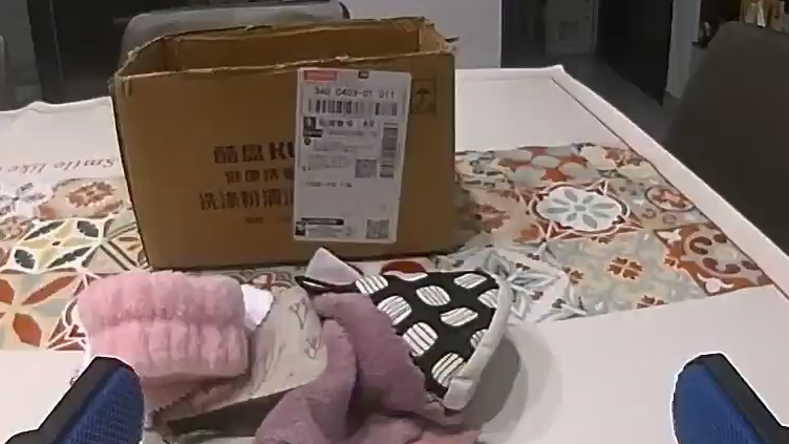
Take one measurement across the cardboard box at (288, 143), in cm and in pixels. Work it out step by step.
Physical span ≈ 22.9 cm
Edge pixels: (122, 156), (454, 131)
Span in pixels = √((454 - 122)² + (156 - 131)²) = 333 px
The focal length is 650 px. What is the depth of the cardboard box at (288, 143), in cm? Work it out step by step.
Distance = focal length × physical span / span in pixels = 650 × 22.9 / 333 = 44.7 cm
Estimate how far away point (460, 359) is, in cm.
29.9
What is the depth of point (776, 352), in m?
0.35
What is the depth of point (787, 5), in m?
2.54
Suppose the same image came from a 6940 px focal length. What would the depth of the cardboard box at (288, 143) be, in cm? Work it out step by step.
Distance = focal length × physical span / span in pixels = 6940 × 22.9 / 333 = 477.3 cm
